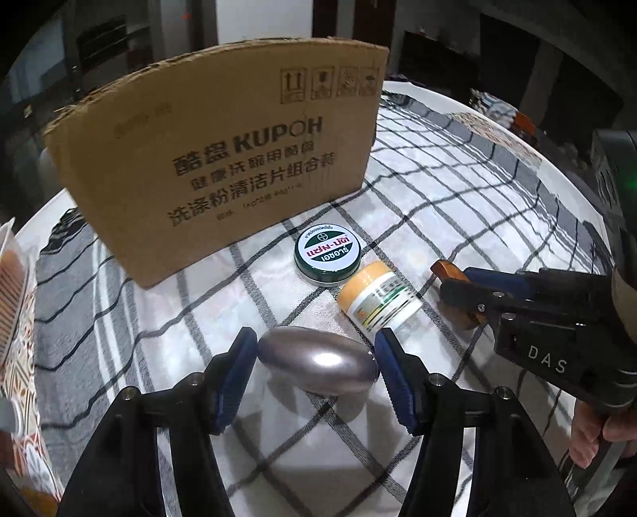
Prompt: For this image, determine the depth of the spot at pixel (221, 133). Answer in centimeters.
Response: 11.6

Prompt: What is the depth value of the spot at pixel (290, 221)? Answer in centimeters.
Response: 21.2

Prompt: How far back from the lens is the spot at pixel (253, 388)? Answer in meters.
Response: 0.133

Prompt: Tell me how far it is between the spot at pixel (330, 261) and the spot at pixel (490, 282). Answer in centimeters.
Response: 11.5

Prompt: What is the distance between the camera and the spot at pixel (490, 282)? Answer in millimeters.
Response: 137

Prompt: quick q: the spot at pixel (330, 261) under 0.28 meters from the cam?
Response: Yes

